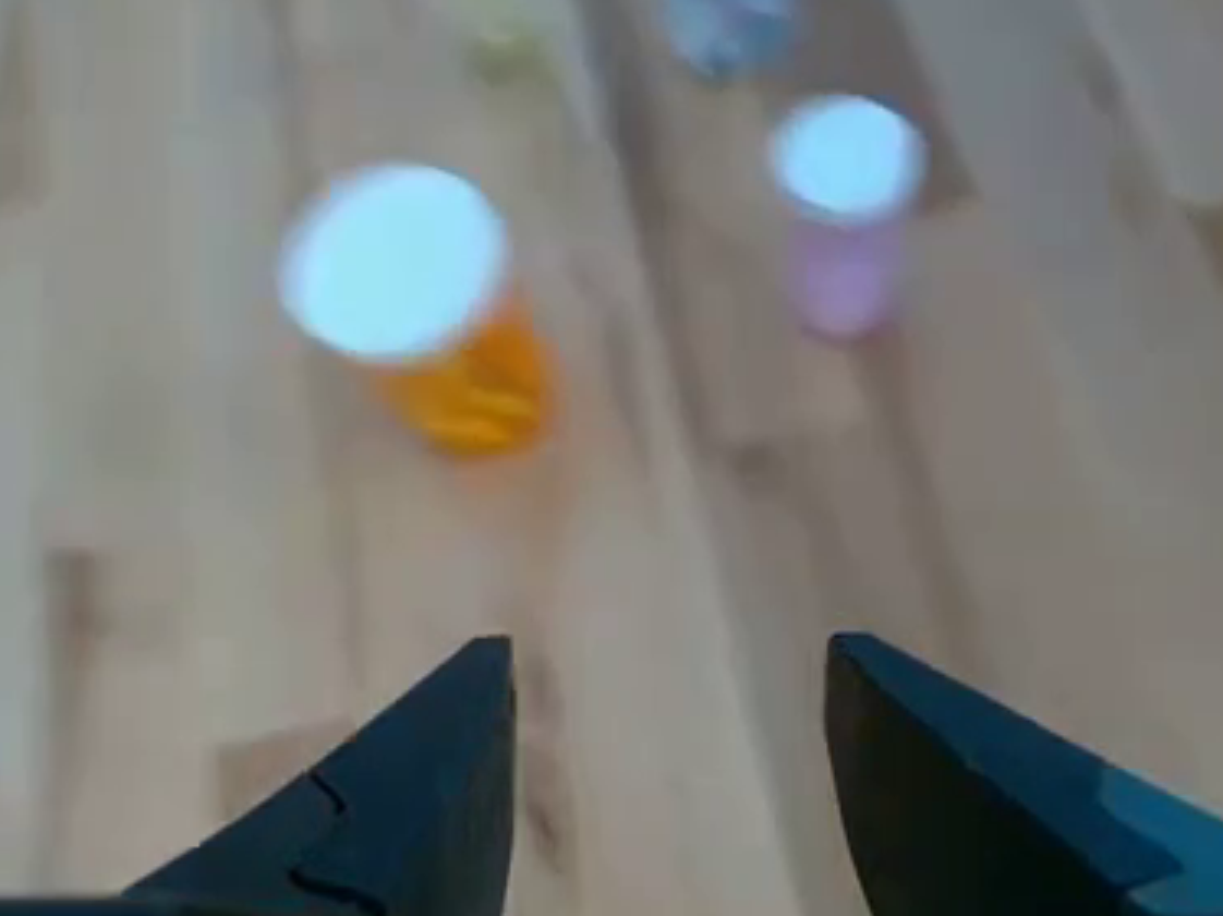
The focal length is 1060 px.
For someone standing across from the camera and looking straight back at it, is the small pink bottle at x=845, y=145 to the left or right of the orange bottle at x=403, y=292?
left
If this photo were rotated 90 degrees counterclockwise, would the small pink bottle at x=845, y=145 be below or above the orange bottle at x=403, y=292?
above
